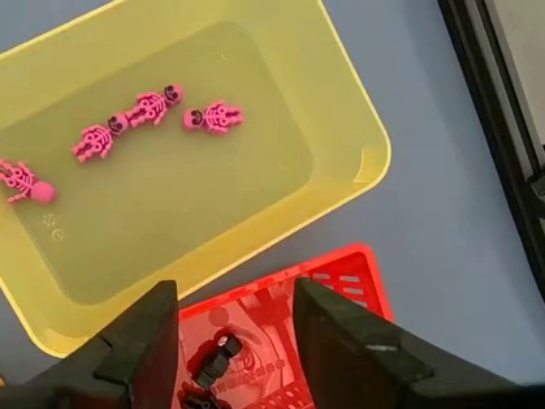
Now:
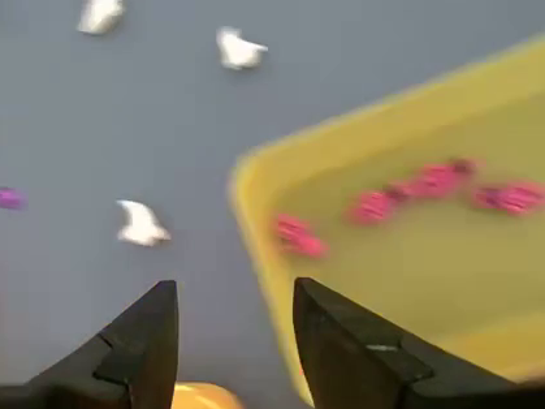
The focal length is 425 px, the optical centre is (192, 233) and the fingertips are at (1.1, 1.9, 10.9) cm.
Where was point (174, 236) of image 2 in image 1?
out of view
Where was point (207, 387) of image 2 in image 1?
out of view
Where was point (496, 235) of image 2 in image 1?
[208, 155]
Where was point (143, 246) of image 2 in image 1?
out of view
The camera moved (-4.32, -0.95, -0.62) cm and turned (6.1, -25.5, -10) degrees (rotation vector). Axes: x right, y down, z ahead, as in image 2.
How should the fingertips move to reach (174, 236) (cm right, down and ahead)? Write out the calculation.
Match in image 1: out of view, so can't triangulate
Estimated depth ≈ 28.0 cm
Right of the camera = (x - centre x) * depth / focal length = (174 - 192) * 28.0 / 425 = -1.2 cm
Down from the camera = (y - centre y) * depth / focal length = (236 - 233) * 28.0 / 425 = 0.2 cm
Offset = (right, down, depth) - fingertips = (-1.2, 0.2, 28.0) - (1.1, 1.9, 10.9) = (-2.3, -1.7, 17.1) cm
If I closed now, would that point be between the fingertips? no
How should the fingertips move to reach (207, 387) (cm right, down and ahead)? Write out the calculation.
Match in image 1: out of view, so can't triangulate
Estimated depth ≈ 24.5 cm
Right of the camera = (x - centre x) * depth / focal length = (207 - 192) * 24.5 / 425 = 0.9 cm
Down from the camera = (y - centre y) * depth / focal length = (387 - 233) * 24.5 / 425 = 8.9 cm
Offset = (right, down, depth) - fingertips = (0.9, 8.9, 24.5) - (1.1, 1.9, 10.9) = (-0.2, 7.0, 13.6) cm
If I closed now, would that point be between the fingertips? no
